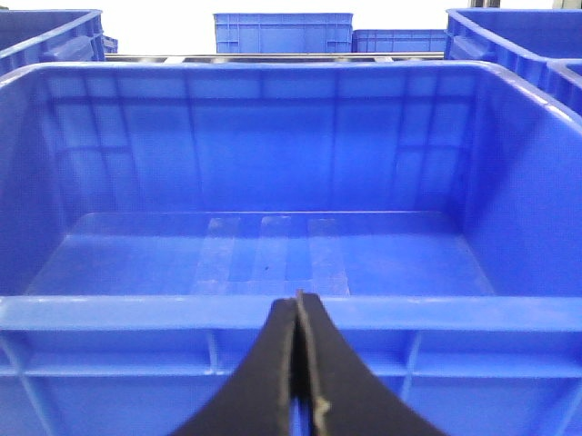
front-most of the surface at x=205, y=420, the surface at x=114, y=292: the surface at x=205, y=420
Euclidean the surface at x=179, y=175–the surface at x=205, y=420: 390 millimetres
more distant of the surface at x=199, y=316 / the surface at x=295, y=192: the surface at x=295, y=192
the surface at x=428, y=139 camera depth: 416 millimetres
